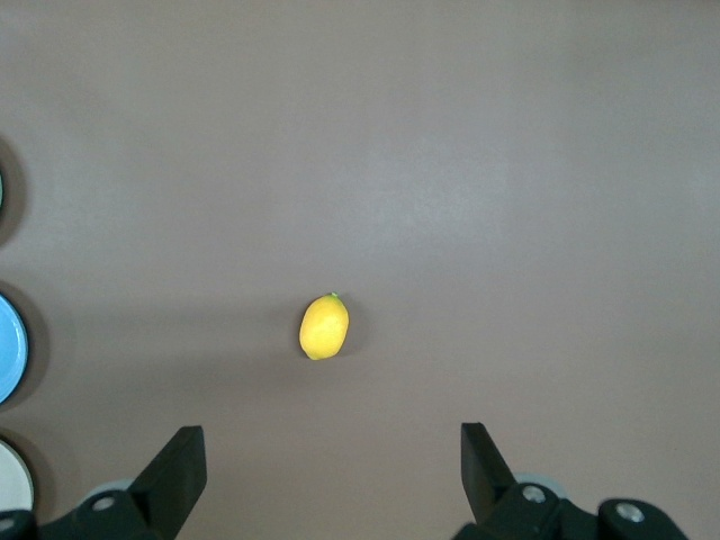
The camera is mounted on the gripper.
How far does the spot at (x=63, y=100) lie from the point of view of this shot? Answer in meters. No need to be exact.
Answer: Depth: 0.59 m.
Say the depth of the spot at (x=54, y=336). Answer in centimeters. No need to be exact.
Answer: The depth is 61 cm.
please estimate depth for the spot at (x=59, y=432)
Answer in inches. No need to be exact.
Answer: 24 in from the camera.
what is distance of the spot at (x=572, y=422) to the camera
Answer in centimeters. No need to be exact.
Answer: Looks like 64 cm.
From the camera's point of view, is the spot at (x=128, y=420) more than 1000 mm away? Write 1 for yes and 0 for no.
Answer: 0
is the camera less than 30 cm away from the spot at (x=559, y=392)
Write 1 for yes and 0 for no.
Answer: 0
